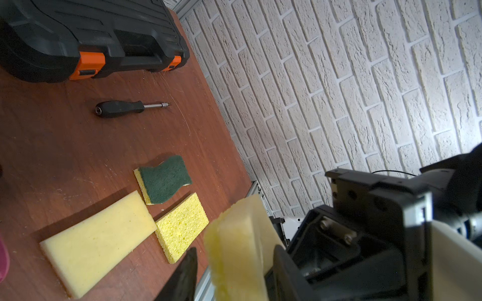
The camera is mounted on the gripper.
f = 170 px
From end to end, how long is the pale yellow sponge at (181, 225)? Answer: 11.6 centimeters
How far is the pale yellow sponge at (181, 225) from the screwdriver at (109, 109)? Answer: 23.1 centimeters
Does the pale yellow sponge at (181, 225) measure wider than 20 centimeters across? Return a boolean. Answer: False
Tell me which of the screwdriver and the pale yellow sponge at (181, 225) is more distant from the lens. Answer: The pale yellow sponge
